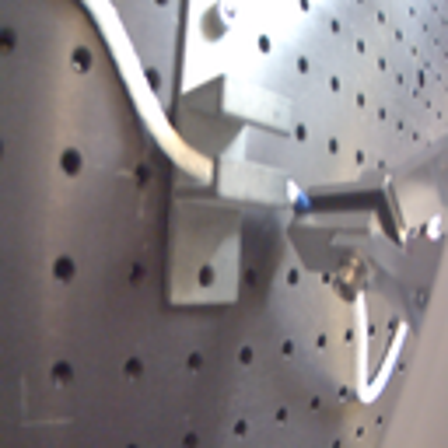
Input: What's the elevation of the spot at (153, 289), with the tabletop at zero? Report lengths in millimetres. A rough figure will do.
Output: approximately 0 millimeters
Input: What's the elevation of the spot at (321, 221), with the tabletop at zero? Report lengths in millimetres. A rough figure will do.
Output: approximately 34 millimeters
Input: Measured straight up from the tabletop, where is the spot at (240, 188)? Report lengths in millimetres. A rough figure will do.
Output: approximately 28 millimeters
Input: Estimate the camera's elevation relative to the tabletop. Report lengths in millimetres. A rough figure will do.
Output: approximately 112 millimeters
